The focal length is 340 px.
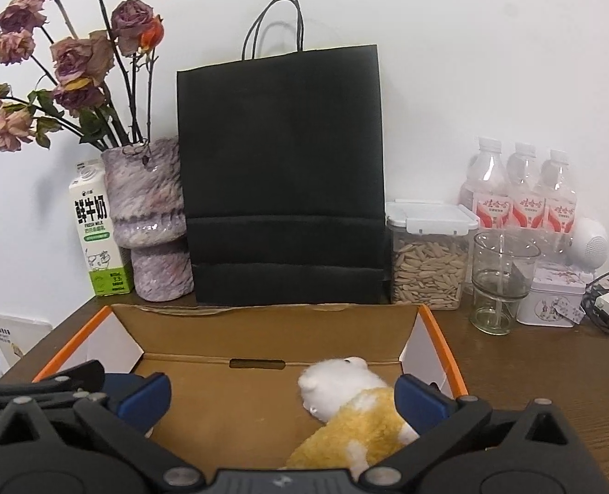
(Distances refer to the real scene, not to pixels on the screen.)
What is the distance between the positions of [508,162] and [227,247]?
0.413m

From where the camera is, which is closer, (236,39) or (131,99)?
(131,99)

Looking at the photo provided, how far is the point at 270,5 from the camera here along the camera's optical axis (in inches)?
15.90

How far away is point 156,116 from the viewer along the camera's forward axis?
498 millimetres

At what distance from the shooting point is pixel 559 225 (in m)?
0.403

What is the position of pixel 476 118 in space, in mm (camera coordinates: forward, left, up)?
(431, -249, 194)

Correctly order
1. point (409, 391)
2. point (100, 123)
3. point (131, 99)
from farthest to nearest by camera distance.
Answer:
point (100, 123) → point (131, 99) → point (409, 391)

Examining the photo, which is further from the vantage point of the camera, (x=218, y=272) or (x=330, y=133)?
(x=218, y=272)

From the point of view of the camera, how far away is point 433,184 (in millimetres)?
477

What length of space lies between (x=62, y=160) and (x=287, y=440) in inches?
26.48

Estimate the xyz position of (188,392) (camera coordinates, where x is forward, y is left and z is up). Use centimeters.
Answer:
(29.7, 11.2, -13.9)

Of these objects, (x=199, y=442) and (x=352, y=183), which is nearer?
(x=199, y=442)

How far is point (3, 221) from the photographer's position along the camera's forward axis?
0.646 m

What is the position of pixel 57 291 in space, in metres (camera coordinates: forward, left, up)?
(0.683, 0.607, -0.089)

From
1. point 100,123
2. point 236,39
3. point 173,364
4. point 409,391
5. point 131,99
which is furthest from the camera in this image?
point 236,39

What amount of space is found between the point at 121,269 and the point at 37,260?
391 millimetres

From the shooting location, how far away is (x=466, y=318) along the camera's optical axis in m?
0.404

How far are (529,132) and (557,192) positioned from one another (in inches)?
3.84

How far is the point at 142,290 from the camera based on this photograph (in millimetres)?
488

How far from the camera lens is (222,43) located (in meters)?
0.449

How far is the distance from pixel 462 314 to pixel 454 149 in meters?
0.234

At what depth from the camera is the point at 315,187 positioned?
395 mm

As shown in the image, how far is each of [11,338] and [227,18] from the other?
3.683 feet
